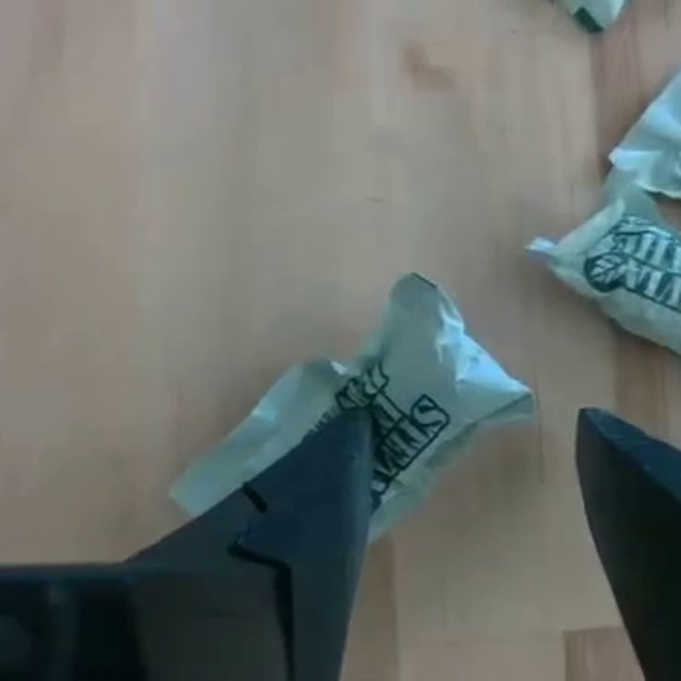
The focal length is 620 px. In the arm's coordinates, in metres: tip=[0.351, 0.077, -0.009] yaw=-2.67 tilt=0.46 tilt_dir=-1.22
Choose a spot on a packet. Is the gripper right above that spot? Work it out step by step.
Packet: at (377, 426)
Spot straight below the gripper: (484, 441)
Offset right in the picture ≈ -0.019 m
Offset up in the picture ≈ 0.003 m
Picture right, in the arm's axes = (cos(yaw), sin(yaw)) = (cos(-2.67), sin(-2.67)) = (-0.891, -0.454)
Picture up, in the arm's axes = (-sin(yaw), cos(yaw)) = (0.454, -0.891)
Move = offset right × picture right + offset up × picture up = -0.019 × (-0.891, -0.454) + 0.003 × (0.454, -0.891) = (0.018, 0.006) m
Target = tip + move = (0.351, 0.077) + (0.018, 0.006) = (0.369, 0.083) m
Distance to move = √(0.018² + 0.006²) = 0.019 m
Lined up (within 0.02 m)? 0.019 < 0.02, so yes
